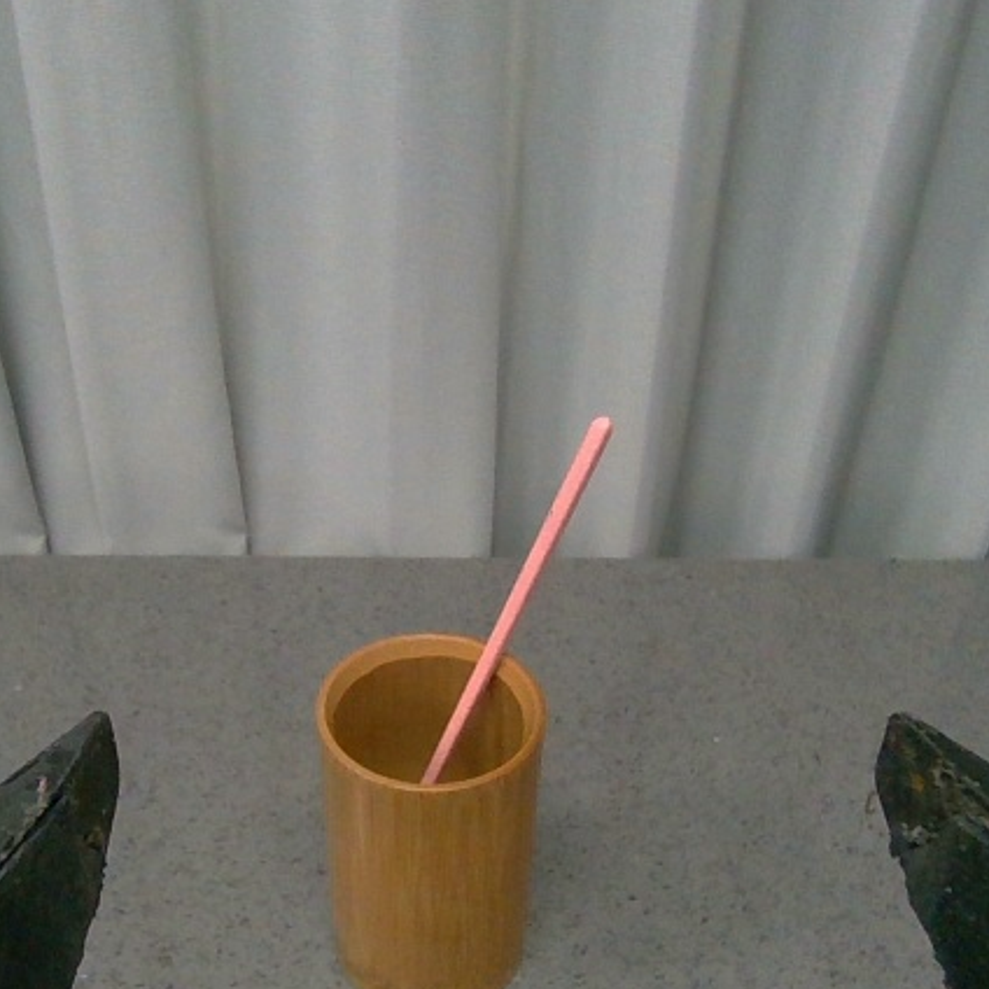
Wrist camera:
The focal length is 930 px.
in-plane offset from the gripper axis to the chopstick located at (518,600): right: 3 centimeters, then down: 12 centimeters
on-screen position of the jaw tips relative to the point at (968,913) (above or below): above
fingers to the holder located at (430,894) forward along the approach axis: 14 centimeters
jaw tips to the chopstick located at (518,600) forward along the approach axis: 20 centimeters
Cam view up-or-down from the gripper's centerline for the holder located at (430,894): down
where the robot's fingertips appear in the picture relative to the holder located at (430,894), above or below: above
